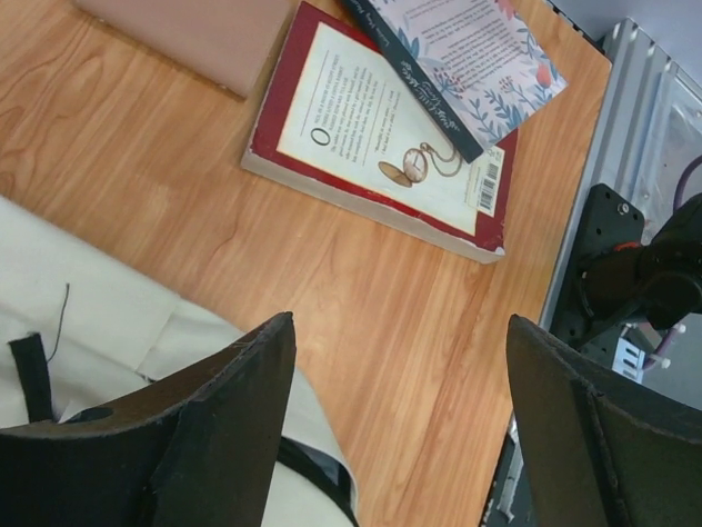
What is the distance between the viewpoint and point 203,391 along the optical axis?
88 millimetres

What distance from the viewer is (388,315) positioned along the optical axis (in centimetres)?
34.1

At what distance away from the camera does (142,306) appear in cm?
26.4

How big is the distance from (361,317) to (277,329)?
0.679 feet

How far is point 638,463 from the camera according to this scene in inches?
2.44

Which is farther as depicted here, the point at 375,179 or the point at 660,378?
the point at 660,378

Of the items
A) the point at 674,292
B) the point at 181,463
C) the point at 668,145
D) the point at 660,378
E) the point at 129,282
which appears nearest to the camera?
the point at 181,463

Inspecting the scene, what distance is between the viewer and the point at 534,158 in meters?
0.42

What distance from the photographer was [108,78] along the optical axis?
30.0 centimetres

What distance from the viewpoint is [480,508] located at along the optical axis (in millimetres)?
343

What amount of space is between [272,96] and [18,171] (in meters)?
0.14

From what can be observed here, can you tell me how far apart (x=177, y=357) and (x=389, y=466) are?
0.520 feet

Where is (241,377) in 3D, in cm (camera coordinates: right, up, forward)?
(-2.2, -2.3, 10.1)

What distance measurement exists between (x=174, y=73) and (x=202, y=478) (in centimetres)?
29.1

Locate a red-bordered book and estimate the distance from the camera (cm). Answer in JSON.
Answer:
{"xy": [380, 142], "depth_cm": 34.1}

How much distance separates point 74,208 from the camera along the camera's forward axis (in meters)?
0.28

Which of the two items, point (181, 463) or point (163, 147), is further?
point (163, 147)

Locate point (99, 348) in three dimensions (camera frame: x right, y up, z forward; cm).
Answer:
(-12.1, -4.1, 24.5)
